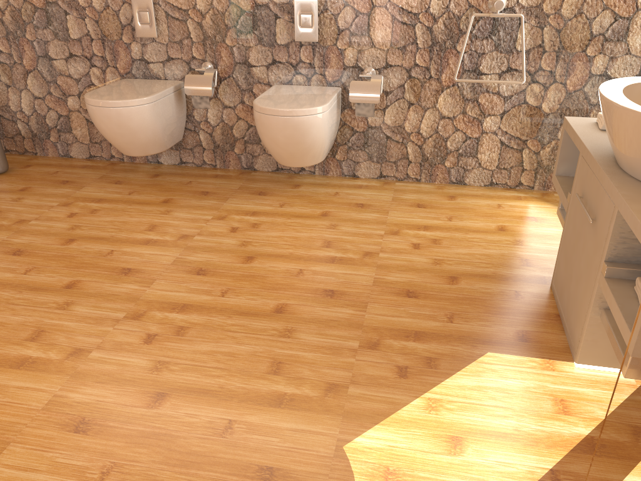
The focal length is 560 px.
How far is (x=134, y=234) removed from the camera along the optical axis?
2.53 metres

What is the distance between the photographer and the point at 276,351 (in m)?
1.78

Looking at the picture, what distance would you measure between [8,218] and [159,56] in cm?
115

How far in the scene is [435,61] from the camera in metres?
2.76

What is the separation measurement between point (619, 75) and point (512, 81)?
0.50 meters

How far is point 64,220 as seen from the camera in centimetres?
267

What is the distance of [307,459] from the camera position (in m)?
1.40

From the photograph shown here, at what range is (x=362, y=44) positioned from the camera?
2.79m

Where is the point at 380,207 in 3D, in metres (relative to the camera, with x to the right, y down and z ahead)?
(0.30, -0.16, 2.78)

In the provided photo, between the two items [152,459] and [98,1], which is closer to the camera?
[152,459]

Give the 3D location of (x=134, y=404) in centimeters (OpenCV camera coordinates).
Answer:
(-53, 47, 157)

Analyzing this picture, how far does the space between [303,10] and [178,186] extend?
1133 mm

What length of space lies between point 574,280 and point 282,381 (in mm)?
992

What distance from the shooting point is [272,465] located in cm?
139

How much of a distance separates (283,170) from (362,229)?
32.5 inches

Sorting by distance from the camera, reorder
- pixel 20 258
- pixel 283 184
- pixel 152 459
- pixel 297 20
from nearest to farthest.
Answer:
pixel 152 459
pixel 20 258
pixel 297 20
pixel 283 184

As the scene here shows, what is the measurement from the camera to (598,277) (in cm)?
157

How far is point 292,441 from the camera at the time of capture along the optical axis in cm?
145

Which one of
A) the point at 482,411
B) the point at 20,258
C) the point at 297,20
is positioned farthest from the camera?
the point at 297,20

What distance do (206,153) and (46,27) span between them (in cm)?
110

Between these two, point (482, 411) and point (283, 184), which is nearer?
point (482, 411)

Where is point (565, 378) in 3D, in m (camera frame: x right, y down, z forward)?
(0.73, 0.41, 1.66)
